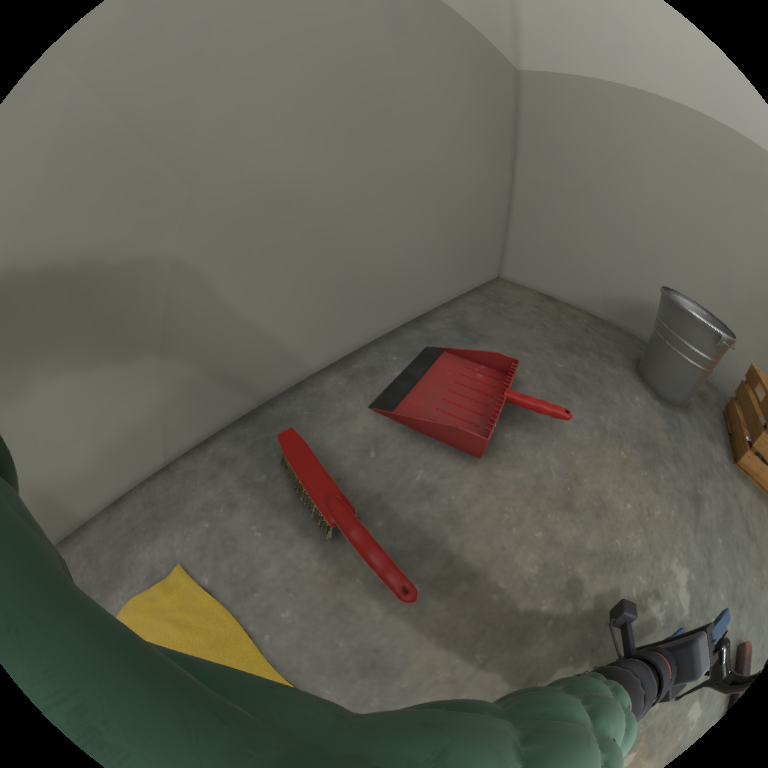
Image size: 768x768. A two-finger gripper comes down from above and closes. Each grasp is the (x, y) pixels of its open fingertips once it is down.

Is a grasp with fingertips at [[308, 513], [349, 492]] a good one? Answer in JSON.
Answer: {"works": true}

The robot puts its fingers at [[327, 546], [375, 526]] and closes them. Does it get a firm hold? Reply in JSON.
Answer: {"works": false, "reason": "off_balance"}

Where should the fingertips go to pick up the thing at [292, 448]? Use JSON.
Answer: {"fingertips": [[315, 523], [355, 500]]}

